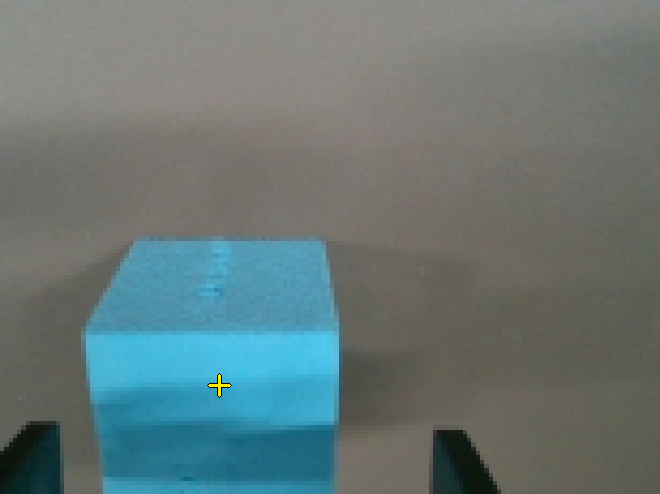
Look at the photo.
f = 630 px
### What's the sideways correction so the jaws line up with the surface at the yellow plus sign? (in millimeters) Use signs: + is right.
-5

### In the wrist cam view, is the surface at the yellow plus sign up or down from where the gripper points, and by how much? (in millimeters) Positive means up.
27

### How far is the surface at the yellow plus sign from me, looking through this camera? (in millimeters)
141

